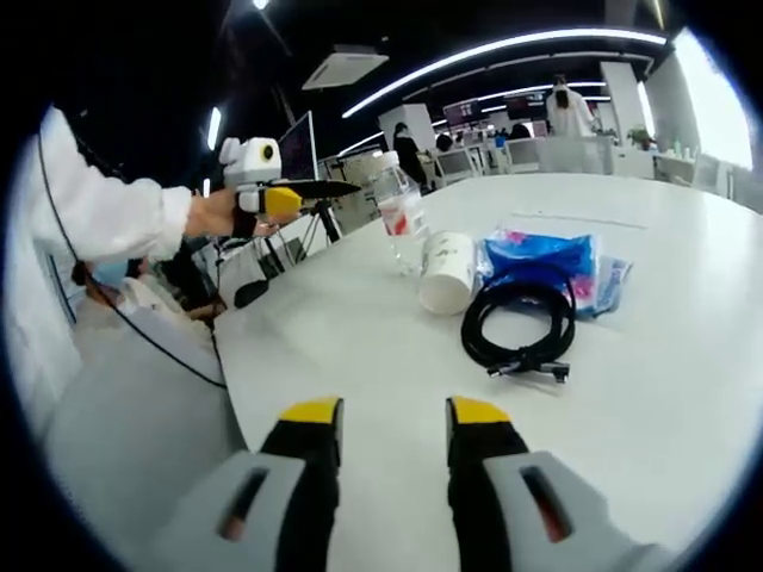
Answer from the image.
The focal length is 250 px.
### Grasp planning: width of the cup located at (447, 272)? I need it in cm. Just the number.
5.3

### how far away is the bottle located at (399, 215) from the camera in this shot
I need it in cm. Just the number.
31.7

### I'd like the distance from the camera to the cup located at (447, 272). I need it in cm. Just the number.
23.2

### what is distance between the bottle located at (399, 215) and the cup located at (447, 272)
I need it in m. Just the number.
0.124

